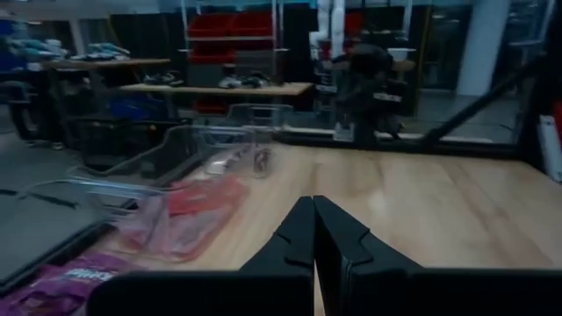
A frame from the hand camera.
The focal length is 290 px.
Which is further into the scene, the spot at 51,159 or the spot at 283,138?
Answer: the spot at 51,159
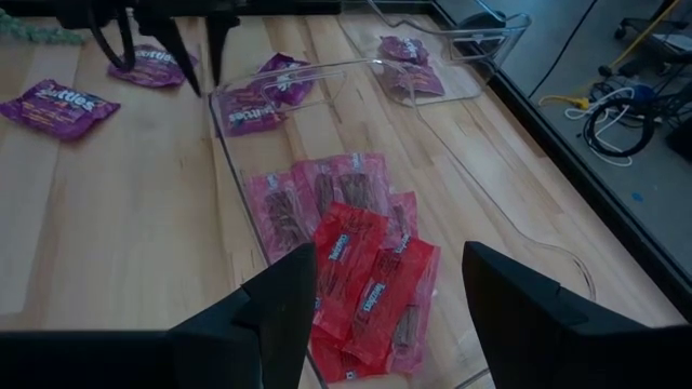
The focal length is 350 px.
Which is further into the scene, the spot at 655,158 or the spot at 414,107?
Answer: the spot at 655,158
